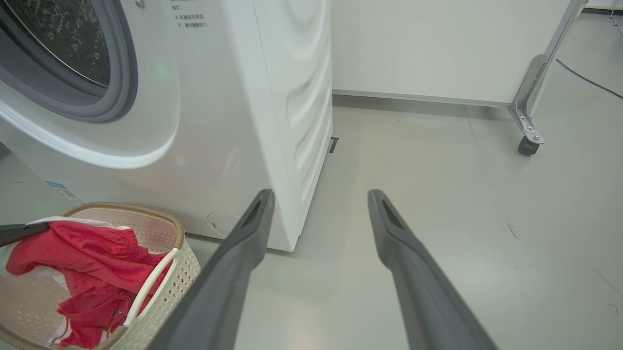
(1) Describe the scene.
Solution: A white front-loading washing machine stands on a pale, shiny floor, with a basket of red and white clothing in front of it. To the right is a white panel with a metal leg on a dark caster, and a thin dark cable lies on the floor beyond. Two grey gripper fingers reach in from the bottom edge.
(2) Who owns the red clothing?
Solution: The photo doesn't show who owns it.
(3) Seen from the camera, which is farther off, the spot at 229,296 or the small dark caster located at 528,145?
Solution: The small dark caster located at 528,145
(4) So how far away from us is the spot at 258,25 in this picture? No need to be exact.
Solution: Roughly 24 cm
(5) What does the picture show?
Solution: It shows a gripper's view of a white washing machine beside a laundry basket holding red and white clothing.
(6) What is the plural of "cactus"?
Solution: The plural of "cactus" is "cacti" or "cactuses".
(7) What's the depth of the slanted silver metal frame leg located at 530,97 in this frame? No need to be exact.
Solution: Roughly 69 cm
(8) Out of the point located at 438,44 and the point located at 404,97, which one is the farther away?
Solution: The point located at 404,97
